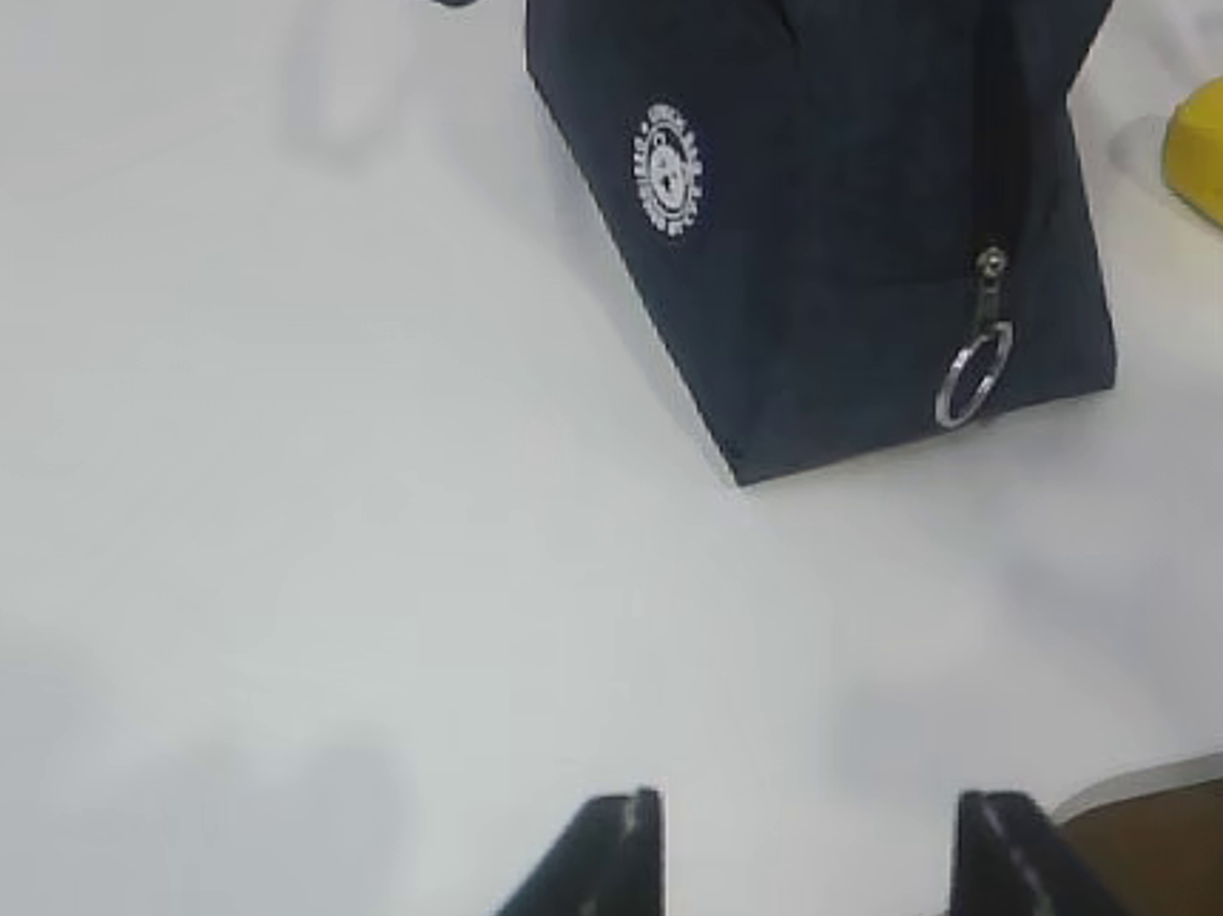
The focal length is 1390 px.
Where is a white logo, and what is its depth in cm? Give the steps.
Location: (664, 160)
Edge pixels: (668, 106), (668, 234)
Size in pixels = 234 - 106 = 128 px
Real size ~ 3.4 cm
Depth = focal length * real size / size in pixels = 1390 * 3.4 / 128 = 36.9 cm
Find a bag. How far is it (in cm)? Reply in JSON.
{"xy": [803, 86], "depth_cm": 30.8}
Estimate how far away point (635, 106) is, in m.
0.370
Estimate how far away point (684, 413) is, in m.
0.397
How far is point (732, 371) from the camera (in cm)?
36.4
